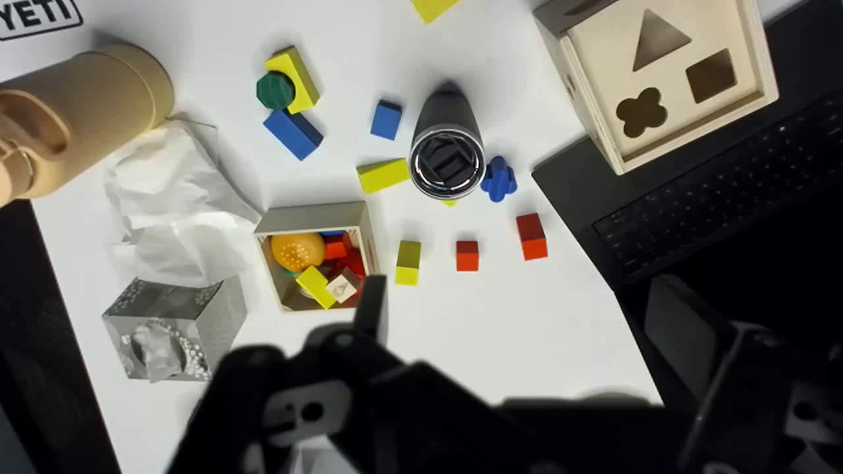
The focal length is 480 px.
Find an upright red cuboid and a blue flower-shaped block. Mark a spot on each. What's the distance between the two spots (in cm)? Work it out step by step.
Upright red cuboid: at (532, 237), depth ≈ 60.1 cm
Blue flower-shaped block: at (498, 179), depth ≈ 55.7 cm
Offset across the image ≈ 8.4 cm
Depth offset = 60.1 - 55.7 = 4.4 cm
Total distance = √(offset across the image² + depth offset²) = √(8.4² + 4.4²) = 9.5 cm
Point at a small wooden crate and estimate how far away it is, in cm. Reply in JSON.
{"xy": [312, 216], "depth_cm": 60.4}
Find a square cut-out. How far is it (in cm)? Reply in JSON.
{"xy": [710, 75], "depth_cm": 40.3}
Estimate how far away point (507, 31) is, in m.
0.508
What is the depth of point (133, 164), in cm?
53.7
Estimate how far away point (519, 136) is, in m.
0.572
